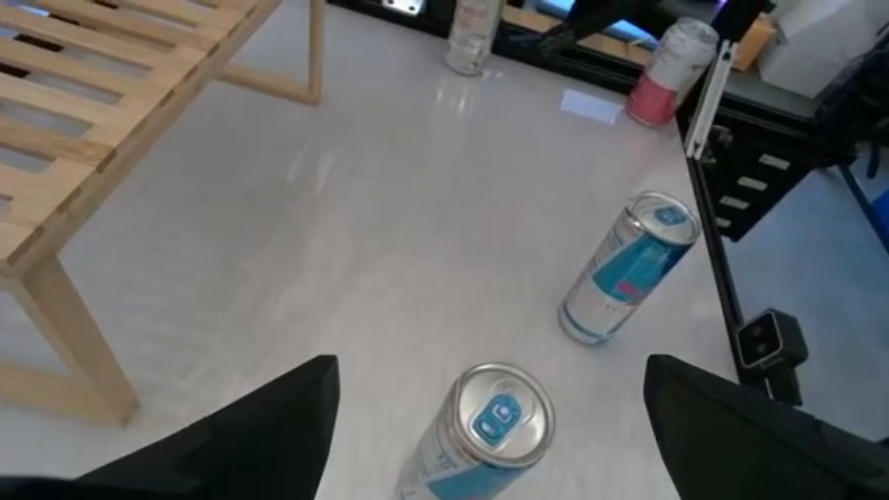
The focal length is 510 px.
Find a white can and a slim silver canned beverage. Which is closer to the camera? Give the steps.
White can: pixel (469, 28), depth: about 61.5 cm
Slim silver canned beverage: pixel (489, 433), depth: about 22.6 cm
Compare the depths: 22.6 < 61.5
Answer: slim silver canned beverage
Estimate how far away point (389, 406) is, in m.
0.363
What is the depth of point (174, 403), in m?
0.330
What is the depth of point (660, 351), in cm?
45.3
